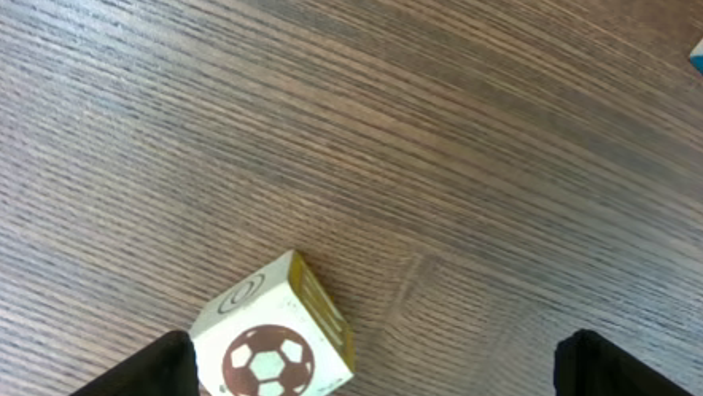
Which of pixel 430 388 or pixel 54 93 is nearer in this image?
pixel 54 93

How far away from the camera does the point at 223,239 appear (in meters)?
0.150

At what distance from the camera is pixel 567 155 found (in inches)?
5.91

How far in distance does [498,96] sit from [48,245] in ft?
0.436

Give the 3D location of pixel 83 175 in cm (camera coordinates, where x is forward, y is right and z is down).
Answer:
(14.5, -7.3, -0.6)

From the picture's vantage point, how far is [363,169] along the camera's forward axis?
5.83 inches

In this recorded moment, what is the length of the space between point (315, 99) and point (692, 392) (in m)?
0.157

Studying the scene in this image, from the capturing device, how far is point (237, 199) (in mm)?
148

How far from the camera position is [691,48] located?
0.146m

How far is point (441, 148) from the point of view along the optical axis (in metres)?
0.148

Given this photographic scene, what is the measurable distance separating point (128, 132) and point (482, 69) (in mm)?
100

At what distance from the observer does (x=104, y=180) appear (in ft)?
0.477

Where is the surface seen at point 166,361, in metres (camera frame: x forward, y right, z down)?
(0.087, -0.030, 0.027)

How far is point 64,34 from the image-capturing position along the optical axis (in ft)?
0.452

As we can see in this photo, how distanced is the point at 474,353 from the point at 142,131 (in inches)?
4.62

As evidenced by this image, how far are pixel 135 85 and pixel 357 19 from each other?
0.204 feet

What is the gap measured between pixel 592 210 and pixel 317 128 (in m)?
0.087

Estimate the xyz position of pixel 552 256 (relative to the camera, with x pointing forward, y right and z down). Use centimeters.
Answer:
(15.6, 6.2, 1.8)

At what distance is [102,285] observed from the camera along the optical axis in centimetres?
15.1

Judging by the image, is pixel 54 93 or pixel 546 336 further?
pixel 546 336
